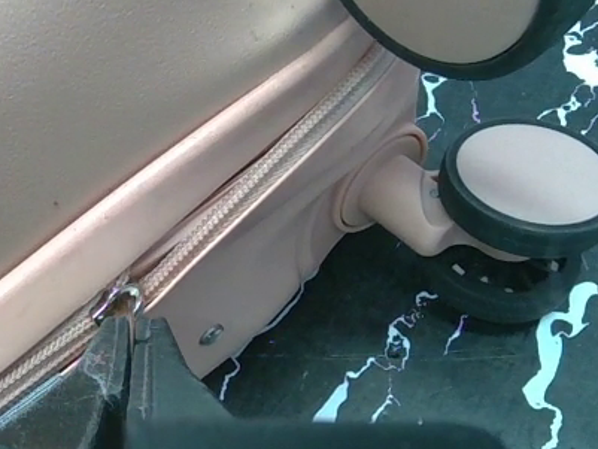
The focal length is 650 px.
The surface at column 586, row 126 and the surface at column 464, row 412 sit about 134mm from each other.
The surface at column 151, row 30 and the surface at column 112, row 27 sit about 9mm from each other.
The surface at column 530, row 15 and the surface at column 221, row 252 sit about 84mm from each other.
